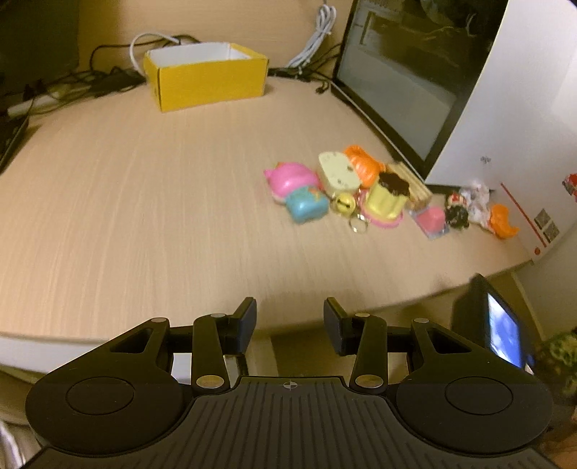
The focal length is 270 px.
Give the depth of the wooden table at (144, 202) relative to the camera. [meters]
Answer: 0.241 m
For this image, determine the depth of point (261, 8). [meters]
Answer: 0.427 m
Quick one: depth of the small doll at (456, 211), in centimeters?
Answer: 29.1 cm
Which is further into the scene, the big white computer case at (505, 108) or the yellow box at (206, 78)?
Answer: the yellow box
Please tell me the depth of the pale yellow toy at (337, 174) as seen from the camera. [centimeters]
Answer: 28.0 cm
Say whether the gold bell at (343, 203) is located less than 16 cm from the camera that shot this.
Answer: no
